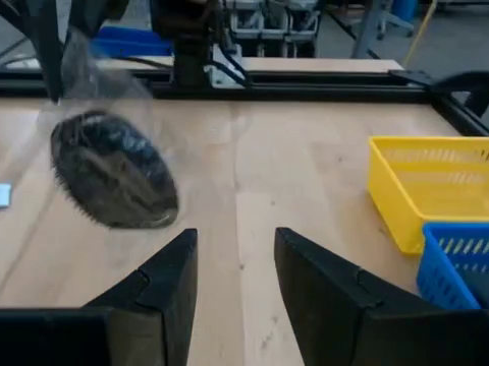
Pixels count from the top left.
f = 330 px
Operator: With 12 o'clock as straight ahead, which is closer to the direction of the yellow bin near (x=442, y=178) for a viewer in front of the camera looking back at it: 3 o'clock or 9 o'clock?
[1] 9 o'clock
[2] 3 o'clock
Robot: 1
Operator: Would the centre of the photo get closer to the blue bin near (x=479, y=247) if the blue bin near (x=479, y=247) were nudged slightly rightward?
[1] yes
[2] no
Robot: 2
